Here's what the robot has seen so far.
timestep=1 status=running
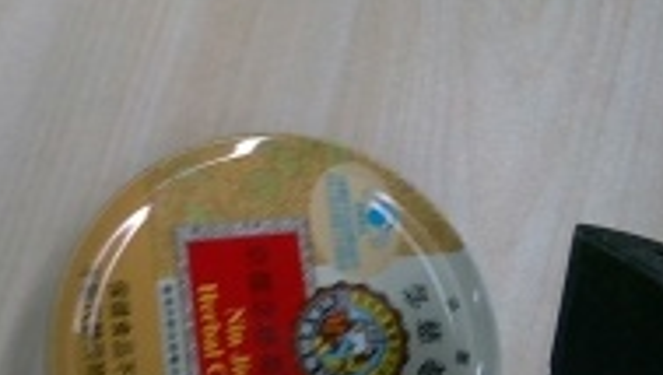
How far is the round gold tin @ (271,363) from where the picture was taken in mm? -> About 116 millimetres
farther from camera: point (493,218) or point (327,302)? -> Point (493,218)
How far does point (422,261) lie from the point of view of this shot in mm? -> About 126 millimetres
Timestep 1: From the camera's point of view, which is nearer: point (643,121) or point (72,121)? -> Point (72,121)
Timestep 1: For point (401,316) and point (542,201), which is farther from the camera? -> Point (542,201)
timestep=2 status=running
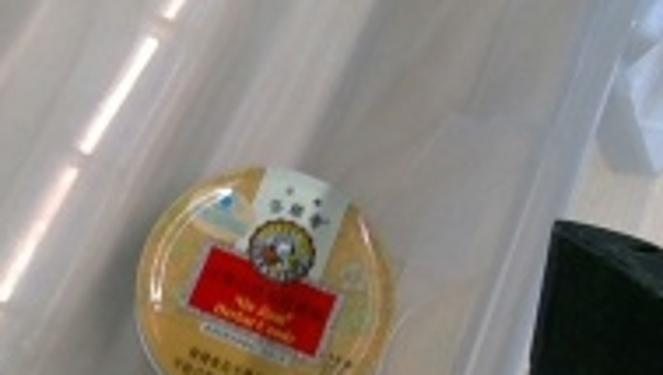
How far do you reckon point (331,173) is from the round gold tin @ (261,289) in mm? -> About 58 millimetres
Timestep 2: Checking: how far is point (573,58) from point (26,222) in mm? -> About 192 millimetres
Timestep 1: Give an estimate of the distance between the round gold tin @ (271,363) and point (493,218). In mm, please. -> About 62 millimetres
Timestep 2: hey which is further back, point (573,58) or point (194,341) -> Point (573,58)
